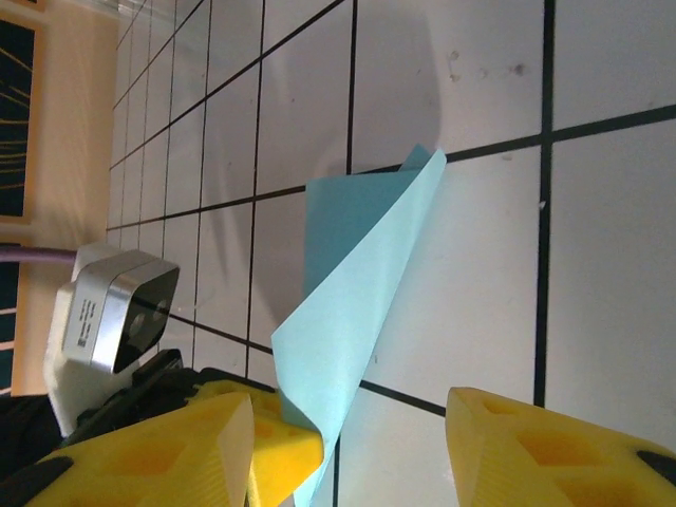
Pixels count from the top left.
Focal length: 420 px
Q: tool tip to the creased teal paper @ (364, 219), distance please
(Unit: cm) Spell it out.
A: Twelve centimetres.
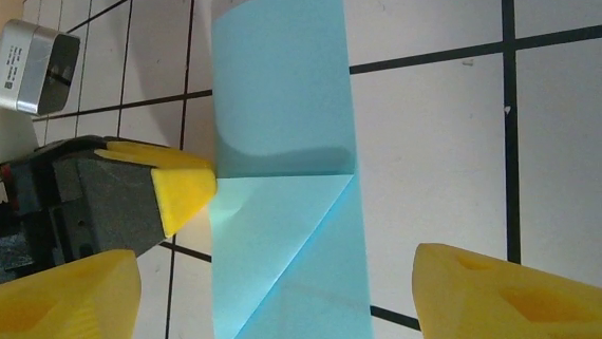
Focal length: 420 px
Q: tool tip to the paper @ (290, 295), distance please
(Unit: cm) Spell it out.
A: Twelve centimetres.
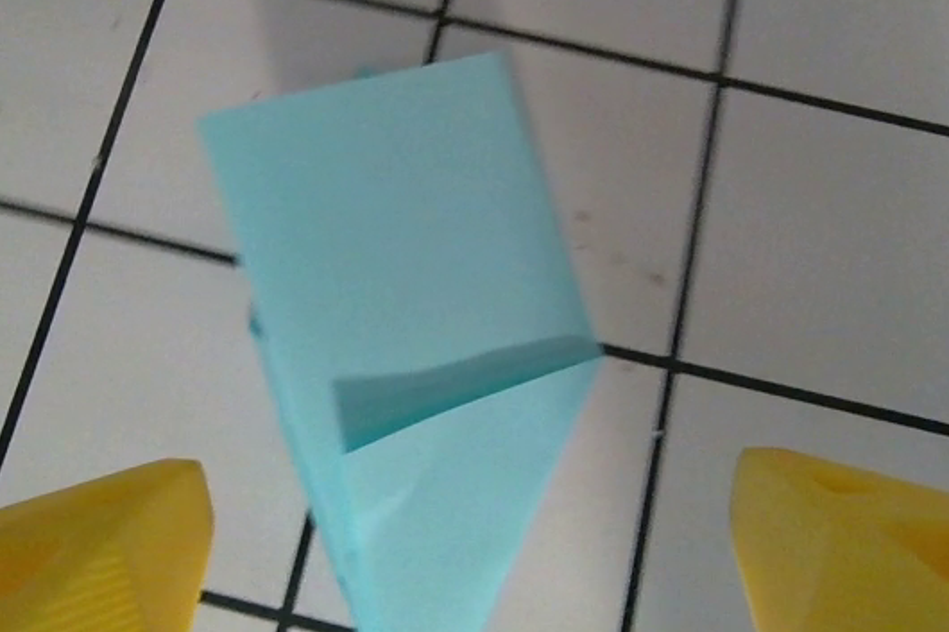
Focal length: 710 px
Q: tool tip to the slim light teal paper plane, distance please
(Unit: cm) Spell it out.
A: Twelve centimetres.
